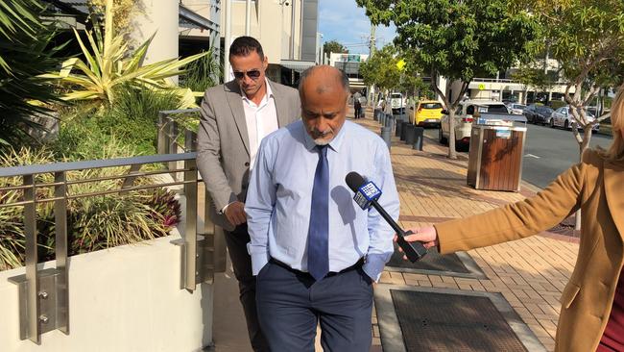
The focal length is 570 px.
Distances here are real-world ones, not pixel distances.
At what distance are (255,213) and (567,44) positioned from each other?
6.10 m

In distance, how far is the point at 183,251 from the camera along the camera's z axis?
11.9 ft

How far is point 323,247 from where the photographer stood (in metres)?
2.35

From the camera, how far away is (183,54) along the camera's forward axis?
28.8 m

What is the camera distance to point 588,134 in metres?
7.87

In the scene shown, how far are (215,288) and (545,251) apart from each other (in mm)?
4273

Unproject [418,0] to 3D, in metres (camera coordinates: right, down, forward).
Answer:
(2.51, -4.14, 13.56)

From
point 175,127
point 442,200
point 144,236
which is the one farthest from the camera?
point 442,200

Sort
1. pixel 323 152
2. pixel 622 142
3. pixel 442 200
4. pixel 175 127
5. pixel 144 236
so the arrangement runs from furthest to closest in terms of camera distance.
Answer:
pixel 442 200, pixel 175 127, pixel 144 236, pixel 323 152, pixel 622 142

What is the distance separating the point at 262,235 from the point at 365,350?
663 millimetres

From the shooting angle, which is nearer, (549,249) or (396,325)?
(396,325)

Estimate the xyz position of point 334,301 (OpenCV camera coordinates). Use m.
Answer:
(0.09, 0.53, 2.41)

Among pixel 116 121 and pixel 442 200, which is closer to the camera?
pixel 116 121

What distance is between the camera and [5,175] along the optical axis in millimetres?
2590

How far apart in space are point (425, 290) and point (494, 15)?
958 centimetres

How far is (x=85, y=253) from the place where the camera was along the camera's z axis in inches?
130

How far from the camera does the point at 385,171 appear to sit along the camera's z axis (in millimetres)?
2473

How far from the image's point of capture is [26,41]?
4672 mm

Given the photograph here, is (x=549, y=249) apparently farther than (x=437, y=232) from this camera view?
Yes

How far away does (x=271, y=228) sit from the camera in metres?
2.51

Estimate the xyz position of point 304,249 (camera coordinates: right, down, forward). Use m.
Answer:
(-0.03, 0.31, 2.39)

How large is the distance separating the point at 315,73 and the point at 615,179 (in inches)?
45.9

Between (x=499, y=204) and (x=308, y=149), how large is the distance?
8088 mm
